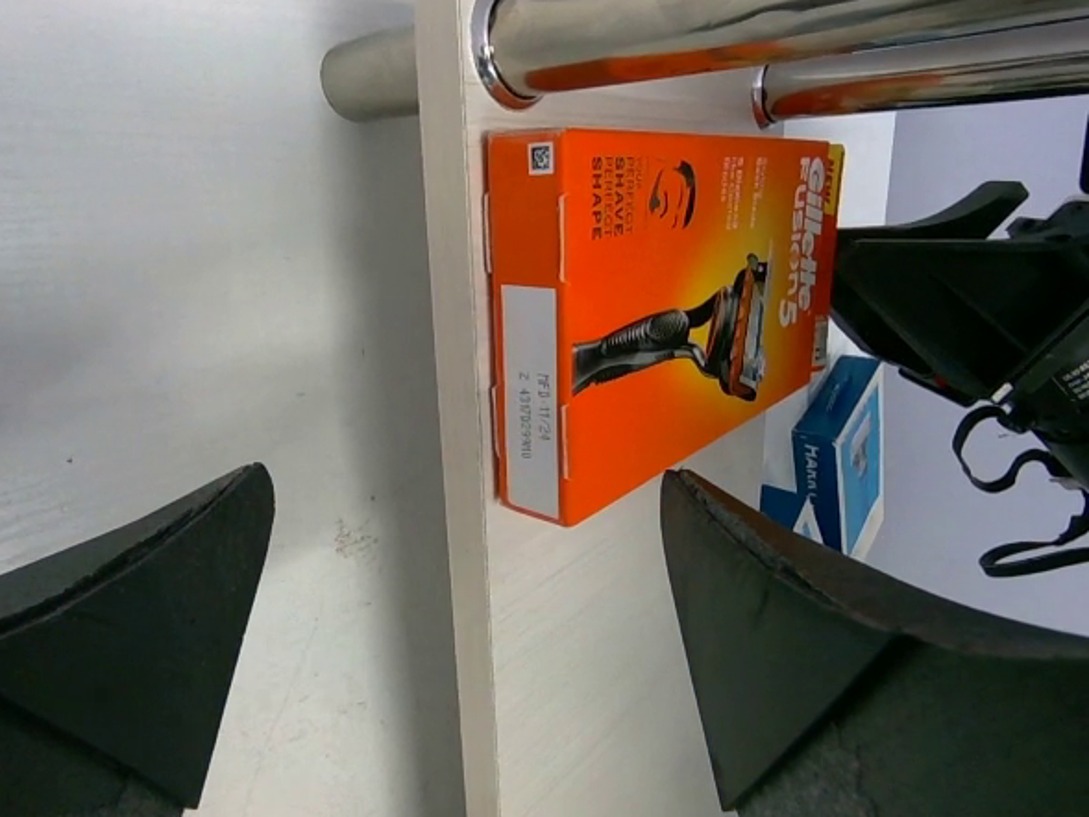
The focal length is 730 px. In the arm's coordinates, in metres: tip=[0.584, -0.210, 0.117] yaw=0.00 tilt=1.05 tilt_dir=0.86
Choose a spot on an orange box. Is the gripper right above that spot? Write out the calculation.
Orange box: at (664, 263)
Going straight down, the gripper lands at: (234, 417)
Error right in the picture ≈ 0.084 m
Error up in the picture ≈ 0.045 m
Picture right, in the arm's axes = (cos(yaw), sin(yaw)) = (cos(0.00), sin(0.00)) = (1.000, 0.000)
Picture up, in the arm's axes = (-sin(yaw), cos(yaw)) = (0.000, 1.000)
Move = error right × picture right + error up × picture up = 0.084 × (1.000, 0.000) + 0.045 × (0.000, 1.000) = (0.084, 0.045) m
New position = tip + move = (0.584, -0.210) + (0.084, 0.045) = (0.668, -0.165) m
Length of the move = √(0.084² + 0.045²) = 0.095 m
Lined up (within 0.02 m)? 0.095 ≥ 0.02, so no
